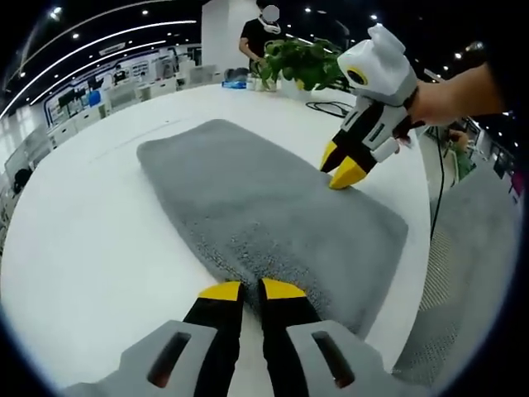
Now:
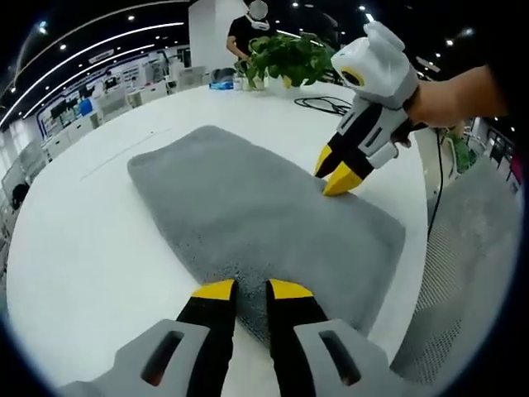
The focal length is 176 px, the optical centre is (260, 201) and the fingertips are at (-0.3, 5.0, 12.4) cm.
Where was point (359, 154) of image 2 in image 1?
[364, 148]
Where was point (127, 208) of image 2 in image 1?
[136, 190]
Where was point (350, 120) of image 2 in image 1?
[354, 117]
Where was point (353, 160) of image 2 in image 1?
[357, 154]
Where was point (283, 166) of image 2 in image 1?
[290, 160]
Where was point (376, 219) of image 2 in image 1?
[380, 214]
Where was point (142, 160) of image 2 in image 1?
[152, 145]
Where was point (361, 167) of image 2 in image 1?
[365, 161]
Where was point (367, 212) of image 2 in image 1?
[371, 207]
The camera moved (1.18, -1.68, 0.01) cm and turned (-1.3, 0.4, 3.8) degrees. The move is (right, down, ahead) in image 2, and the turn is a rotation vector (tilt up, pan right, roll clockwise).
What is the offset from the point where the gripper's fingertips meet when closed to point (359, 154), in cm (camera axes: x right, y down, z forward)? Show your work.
In image 1: (364, 148)
Lens distortion: too large to triangulate
Depth by eye ≈ 15.4 cm
Right of the camera ≈ 10.2 cm
Down from the camera ≈ -4.9 cm
Offset = (right, down, depth) - fingertips = (10.2, -4.9, 15.4) - (-0.3, 5.0, 12.4) = (10.5, -9.9, 3.0) cm
Between the fingers? no
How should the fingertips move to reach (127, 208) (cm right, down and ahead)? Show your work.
In image 1: (136, 190)
Lens distortion: too large to triangulate
Depth by eye ≈ 18.8 cm
Right of the camera ≈ -18.0 cm
Down from the camera ≈ 1.0 cm
Offset = (right, down, depth) - fingertips = (-18.0, 1.0, 18.8) - (-0.3, 5.0, 12.4) = (-17.7, -4.0, 6.4) cm
Between the fingers? no
